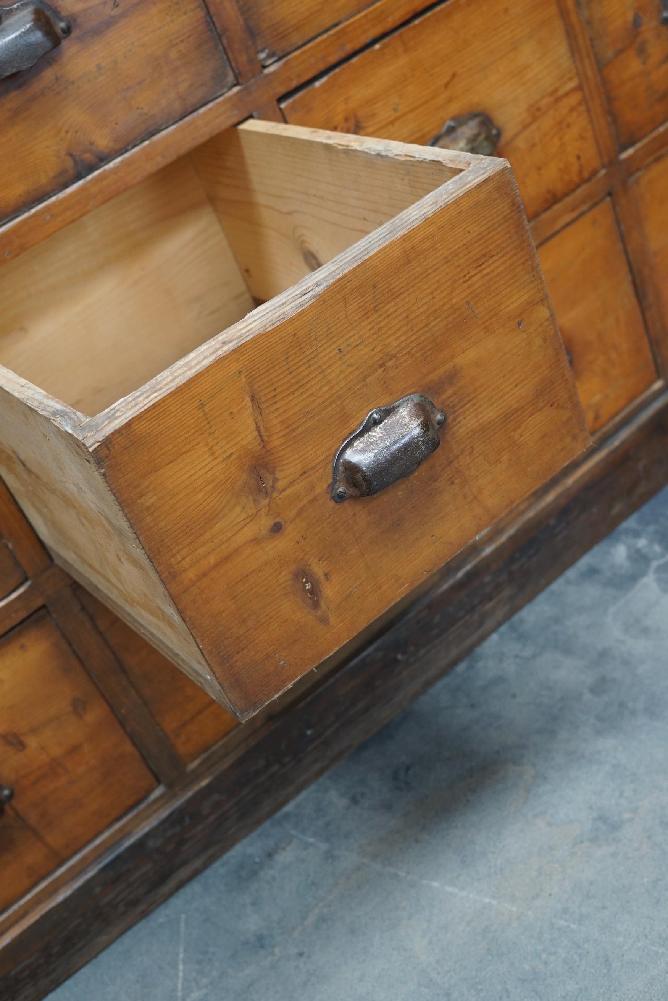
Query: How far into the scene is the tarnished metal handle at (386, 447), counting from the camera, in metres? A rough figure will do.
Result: Looking through the camera, the tarnished metal handle at (386, 447) is about 1.07 m away.
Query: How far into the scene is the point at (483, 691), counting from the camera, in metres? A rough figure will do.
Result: Looking through the camera, the point at (483, 691) is about 1.60 m away.
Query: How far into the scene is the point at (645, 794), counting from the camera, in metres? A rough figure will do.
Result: Looking through the camera, the point at (645, 794) is about 1.40 m away.
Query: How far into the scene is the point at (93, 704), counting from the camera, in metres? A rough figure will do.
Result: Looking through the camera, the point at (93, 704) is about 1.42 m away.
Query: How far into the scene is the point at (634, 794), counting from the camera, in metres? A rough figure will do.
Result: Looking through the camera, the point at (634, 794) is about 1.41 m away.
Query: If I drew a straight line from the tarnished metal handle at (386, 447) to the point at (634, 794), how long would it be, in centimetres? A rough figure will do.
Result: The tarnished metal handle at (386, 447) and the point at (634, 794) are 49 cm apart.
